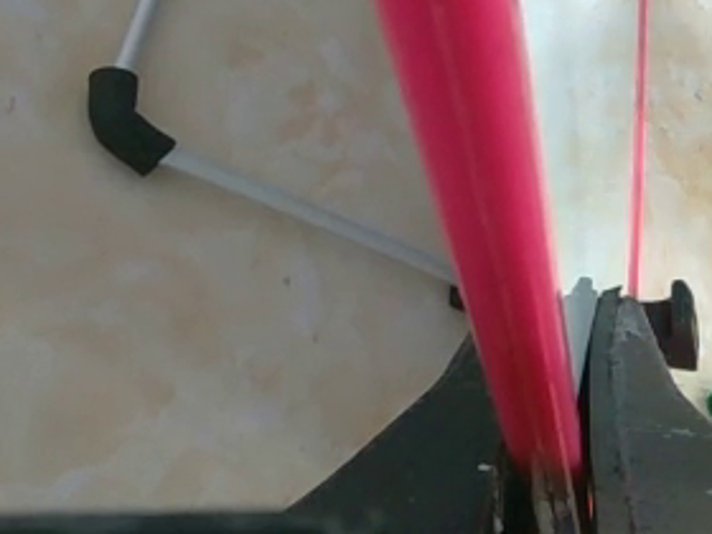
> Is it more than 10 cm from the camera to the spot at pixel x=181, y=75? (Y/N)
Y.
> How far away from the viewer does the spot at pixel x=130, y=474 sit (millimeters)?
238 mm.
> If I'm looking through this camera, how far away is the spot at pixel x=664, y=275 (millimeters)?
338 mm.
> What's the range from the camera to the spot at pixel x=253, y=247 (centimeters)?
27.0 cm.
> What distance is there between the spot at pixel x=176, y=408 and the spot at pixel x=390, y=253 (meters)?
0.071 m.
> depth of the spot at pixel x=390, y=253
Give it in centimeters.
28.9 cm.
